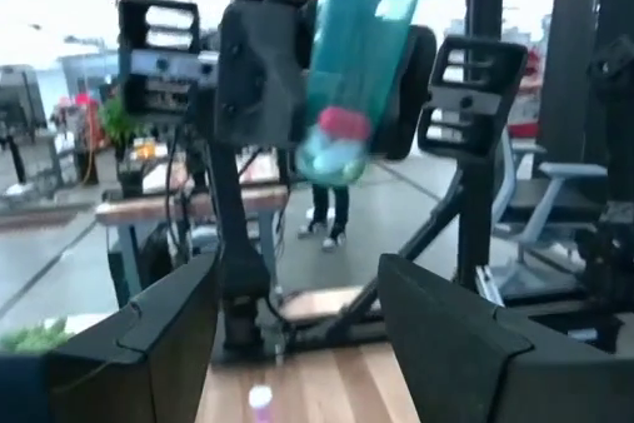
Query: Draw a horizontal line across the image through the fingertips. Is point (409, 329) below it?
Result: yes
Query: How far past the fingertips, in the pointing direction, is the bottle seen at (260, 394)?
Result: about 26.6 centimeters
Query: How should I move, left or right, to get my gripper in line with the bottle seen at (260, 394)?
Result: left
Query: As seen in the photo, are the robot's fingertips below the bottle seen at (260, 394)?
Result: no
